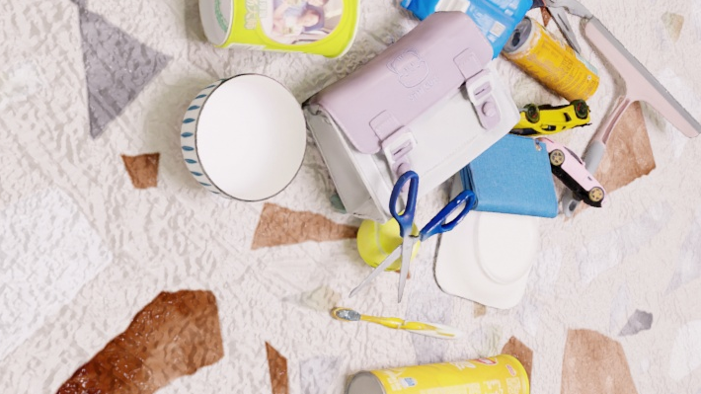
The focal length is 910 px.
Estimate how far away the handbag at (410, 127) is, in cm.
93.1
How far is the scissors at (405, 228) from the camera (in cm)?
90.2
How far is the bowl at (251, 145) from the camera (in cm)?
83.1
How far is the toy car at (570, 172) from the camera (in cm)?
114.8
